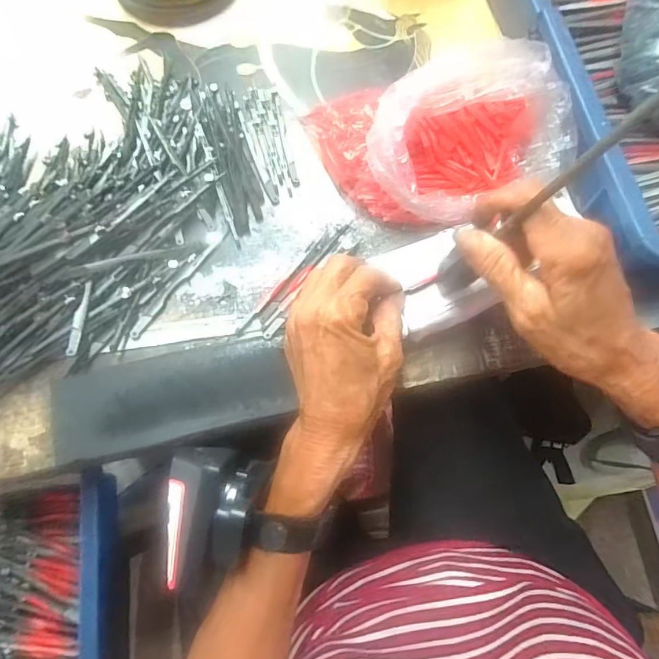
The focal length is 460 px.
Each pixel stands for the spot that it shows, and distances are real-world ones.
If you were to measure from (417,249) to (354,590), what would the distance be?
0.258 metres

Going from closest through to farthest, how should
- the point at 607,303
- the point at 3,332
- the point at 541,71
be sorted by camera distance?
1. the point at 607,303
2. the point at 541,71
3. the point at 3,332

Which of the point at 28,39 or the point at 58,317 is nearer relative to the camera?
the point at 58,317

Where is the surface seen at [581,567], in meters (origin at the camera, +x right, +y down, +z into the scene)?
(0.233, 0.218, 0.408)

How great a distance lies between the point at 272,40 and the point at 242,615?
46.4 cm

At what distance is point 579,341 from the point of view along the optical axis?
0.212m

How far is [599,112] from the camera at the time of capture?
0.308 metres

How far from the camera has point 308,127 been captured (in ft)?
1.313

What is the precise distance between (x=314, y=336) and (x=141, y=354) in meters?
0.166

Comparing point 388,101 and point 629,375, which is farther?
point 388,101

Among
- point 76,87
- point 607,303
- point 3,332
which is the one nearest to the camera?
point 607,303

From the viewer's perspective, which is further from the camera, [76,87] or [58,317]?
[76,87]

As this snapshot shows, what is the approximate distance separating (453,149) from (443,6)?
0.613 ft

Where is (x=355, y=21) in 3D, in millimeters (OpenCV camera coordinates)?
(27, -299, 433)

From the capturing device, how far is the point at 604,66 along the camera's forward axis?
337 mm

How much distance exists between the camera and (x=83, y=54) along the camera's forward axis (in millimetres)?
428

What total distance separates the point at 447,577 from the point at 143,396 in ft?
0.820

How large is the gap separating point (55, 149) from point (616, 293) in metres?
0.432

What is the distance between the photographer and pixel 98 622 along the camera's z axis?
15.58 inches

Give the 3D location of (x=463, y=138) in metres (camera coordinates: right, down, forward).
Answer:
(0.112, -0.159, 0.365)

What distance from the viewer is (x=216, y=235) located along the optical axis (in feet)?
1.229

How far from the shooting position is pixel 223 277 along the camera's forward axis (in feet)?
1.204

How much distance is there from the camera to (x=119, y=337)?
0.347 metres
